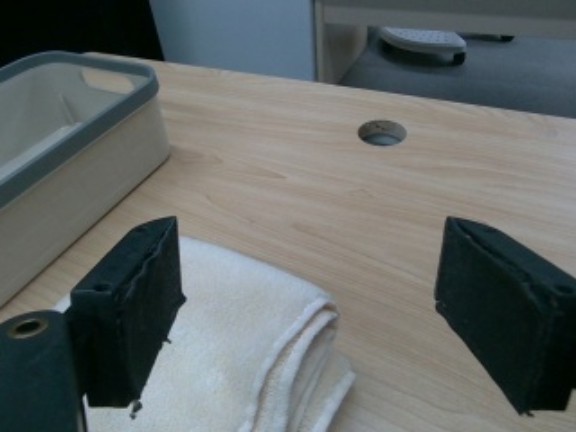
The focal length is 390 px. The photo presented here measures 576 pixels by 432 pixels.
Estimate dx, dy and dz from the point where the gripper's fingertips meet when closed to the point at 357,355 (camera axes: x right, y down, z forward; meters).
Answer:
(0.037, 0.079, 0.129)

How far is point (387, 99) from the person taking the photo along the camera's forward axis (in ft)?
1.497

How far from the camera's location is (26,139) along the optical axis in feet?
1.430

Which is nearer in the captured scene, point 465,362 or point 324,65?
point 465,362

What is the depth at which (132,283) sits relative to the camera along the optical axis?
68 mm

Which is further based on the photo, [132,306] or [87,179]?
[87,179]

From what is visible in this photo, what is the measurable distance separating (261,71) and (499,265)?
161.1 cm

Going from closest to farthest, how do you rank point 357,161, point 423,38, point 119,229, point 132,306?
point 132,306 < point 119,229 < point 357,161 < point 423,38

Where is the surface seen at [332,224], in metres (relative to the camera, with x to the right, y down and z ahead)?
(0.036, 0.007, 0.322)

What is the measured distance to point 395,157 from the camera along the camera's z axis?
0.378 metres

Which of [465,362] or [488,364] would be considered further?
[465,362]

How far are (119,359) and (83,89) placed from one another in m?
0.452

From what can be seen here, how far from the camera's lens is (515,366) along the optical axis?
72mm

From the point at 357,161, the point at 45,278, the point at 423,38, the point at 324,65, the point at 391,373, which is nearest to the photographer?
the point at 391,373

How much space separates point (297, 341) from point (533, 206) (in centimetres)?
24.3

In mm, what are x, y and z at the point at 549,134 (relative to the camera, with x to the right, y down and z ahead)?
(253, -79, 384)

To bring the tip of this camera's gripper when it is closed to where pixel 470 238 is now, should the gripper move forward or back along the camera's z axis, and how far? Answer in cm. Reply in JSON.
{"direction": "back", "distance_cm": 2.7}

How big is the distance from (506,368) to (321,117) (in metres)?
0.392

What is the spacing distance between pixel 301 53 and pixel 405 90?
18.36 inches

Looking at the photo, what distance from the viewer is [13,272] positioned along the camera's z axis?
28.2cm

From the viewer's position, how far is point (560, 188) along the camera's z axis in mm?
331

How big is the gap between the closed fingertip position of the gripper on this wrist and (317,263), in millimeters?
184

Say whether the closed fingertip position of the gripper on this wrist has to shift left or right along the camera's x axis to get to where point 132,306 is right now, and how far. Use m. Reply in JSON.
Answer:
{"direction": "left", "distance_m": 0.032}

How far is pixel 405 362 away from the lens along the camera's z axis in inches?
9.29

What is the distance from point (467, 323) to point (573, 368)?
0.022 m

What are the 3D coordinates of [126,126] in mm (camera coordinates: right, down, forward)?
(-140, -77, 335)

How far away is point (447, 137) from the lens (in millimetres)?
395
